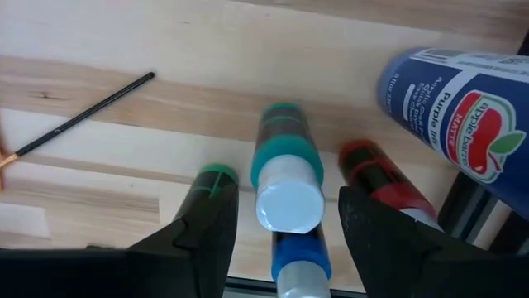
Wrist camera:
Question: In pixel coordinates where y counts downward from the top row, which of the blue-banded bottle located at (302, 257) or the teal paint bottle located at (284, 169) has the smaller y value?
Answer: The teal paint bottle

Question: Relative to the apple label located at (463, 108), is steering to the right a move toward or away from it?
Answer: Toward

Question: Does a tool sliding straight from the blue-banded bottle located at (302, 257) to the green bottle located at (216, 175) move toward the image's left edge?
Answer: Yes

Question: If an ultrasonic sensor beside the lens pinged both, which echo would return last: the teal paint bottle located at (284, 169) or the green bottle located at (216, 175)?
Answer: The green bottle

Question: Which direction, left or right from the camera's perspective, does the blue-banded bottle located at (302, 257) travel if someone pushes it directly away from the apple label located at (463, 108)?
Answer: Left

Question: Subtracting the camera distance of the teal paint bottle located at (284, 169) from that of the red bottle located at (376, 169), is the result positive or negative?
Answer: Positive

